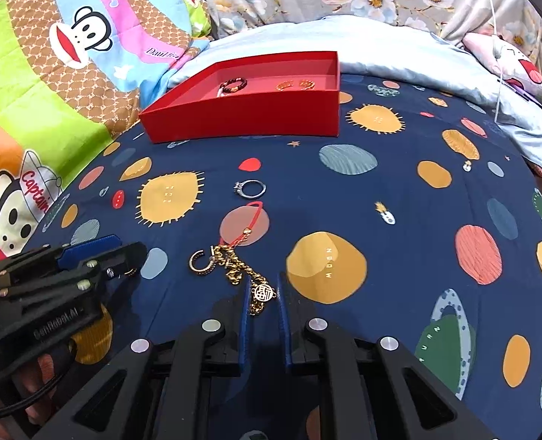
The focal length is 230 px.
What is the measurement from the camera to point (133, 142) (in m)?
0.304

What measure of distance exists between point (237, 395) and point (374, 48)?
674mm

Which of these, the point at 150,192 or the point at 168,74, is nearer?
the point at 150,192

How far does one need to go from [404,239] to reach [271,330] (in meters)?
0.098

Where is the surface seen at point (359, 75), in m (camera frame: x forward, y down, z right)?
(0.341, -0.263, 0.162)

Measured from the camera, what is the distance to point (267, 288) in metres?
0.127

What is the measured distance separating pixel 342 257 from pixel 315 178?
7.2cm

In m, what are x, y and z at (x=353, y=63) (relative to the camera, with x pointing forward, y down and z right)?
(0.326, -0.279, 0.149)

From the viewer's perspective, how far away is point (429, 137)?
0.651 ft

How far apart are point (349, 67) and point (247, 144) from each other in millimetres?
280

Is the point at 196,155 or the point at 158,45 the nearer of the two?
the point at 196,155

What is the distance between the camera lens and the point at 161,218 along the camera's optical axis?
7.06 inches

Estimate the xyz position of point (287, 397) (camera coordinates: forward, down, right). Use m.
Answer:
(0.087, 0.084, 0.009)

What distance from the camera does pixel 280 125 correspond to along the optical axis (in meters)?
0.217

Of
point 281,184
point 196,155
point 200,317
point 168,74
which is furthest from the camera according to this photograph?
point 168,74

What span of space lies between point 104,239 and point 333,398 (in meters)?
0.180

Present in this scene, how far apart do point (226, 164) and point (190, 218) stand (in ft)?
0.215

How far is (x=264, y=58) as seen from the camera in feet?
1.169

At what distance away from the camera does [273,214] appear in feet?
0.532

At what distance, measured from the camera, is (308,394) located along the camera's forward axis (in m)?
0.087

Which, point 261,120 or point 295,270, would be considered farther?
point 261,120

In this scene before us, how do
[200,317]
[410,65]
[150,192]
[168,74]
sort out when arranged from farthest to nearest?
[168,74]
[410,65]
[150,192]
[200,317]

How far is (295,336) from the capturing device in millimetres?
74
